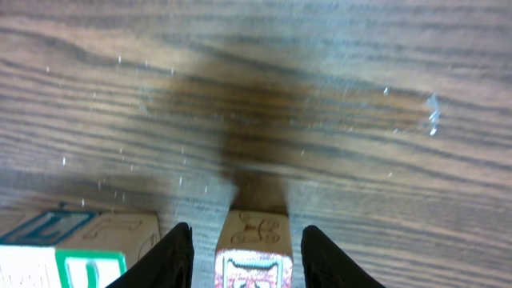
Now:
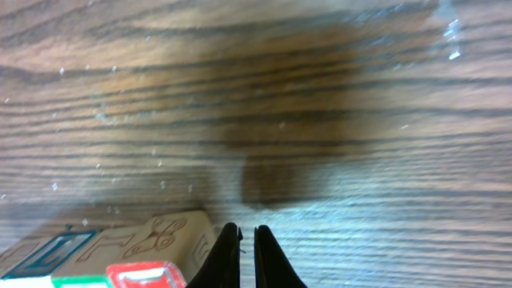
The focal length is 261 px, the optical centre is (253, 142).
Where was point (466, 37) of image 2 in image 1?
[441, 122]
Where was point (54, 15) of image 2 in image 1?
[132, 12]
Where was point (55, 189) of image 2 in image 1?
[64, 163]
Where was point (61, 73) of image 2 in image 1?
[119, 61]
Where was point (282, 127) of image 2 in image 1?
[302, 154]
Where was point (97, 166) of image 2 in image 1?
[120, 151]
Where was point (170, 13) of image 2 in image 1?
[239, 43]
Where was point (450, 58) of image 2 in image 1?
[430, 133]
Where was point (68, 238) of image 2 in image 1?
[61, 215]
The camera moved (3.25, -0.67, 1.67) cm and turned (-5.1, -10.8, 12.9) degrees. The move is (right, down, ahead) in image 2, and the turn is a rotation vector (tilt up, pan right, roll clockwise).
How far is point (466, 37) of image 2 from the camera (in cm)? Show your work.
Same point in image 1: (441, 122)
Lens distortion: small
Without the rotation = (441, 122) rotated by (5.1, 10.8, -12.9) degrees = (519, 36)
Disparity in x = 519 - 466 = 53 px
Pixels from centre = 519 - 253 = 266 px
Depth = (focal length × move right - pixels from centre × move ahead) / disparity = (261 × 3.25 - 266 × 1.67) / 53 = (848.25 - 444.22) / 53 = 404.03 / 53 = 7.6 cm
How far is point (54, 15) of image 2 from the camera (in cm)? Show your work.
Same point in image 1: (132, 12)
Lens distortion: small
Without the rotation = (132, 12) rotated by (5.1, 10.8, -12.9) degrees = (157, 18)
Disparity in x = 157 - 54 = 103 px
Pixels from centre = 157 - 253 = -96 px
Depth = (focal length × move right - pixels from centre × move ahead) / disparity = (261 × 3.25 - (-96) × 1.67) / 103 = (848.25 - (-160.32)) / 103 = 1008.57 / 103 = 9.8 cm
